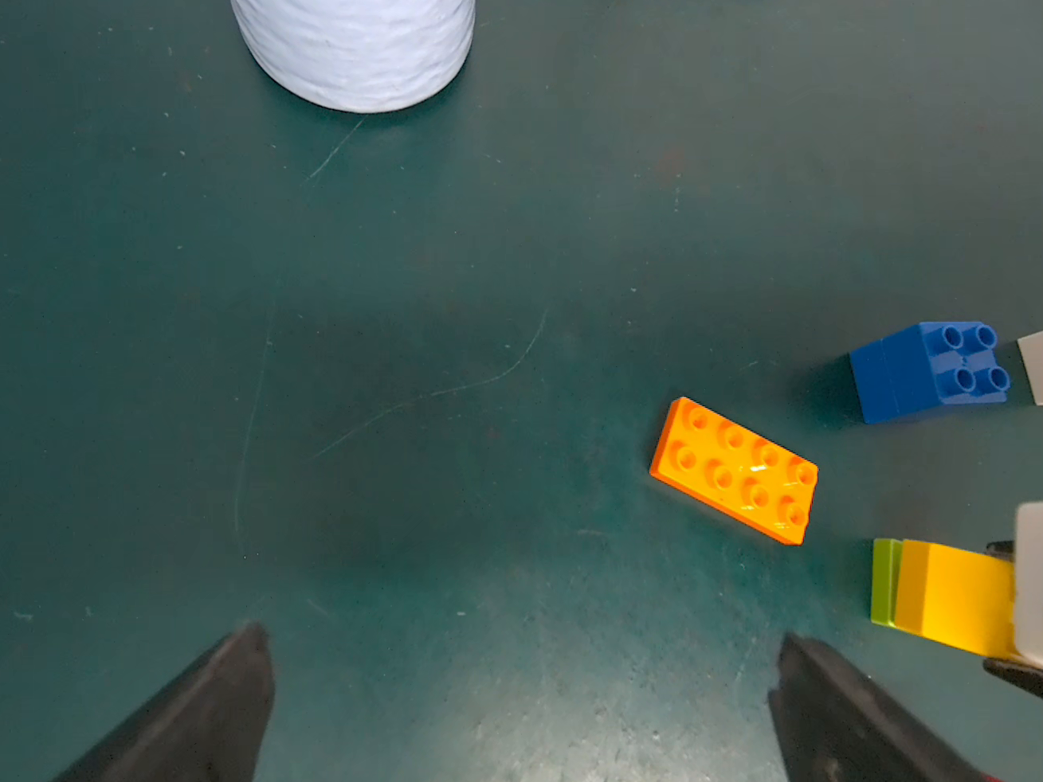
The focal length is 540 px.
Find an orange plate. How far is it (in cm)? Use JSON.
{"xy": [715, 459], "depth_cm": 21.0}
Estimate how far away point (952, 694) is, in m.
0.209
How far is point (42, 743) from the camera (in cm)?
15.7
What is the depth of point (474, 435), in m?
0.204
